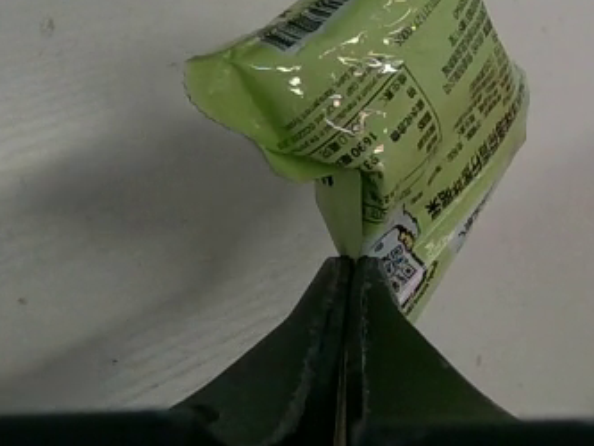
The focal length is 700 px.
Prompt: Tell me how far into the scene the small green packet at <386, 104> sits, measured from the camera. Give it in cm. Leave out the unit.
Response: 12.9

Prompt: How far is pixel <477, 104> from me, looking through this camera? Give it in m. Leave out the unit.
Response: 0.145

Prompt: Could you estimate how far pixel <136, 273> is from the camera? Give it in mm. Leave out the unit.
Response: 200

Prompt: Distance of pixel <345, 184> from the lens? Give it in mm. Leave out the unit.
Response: 134

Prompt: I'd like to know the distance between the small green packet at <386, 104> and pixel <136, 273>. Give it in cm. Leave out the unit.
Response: 10.0

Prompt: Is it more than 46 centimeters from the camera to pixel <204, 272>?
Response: No

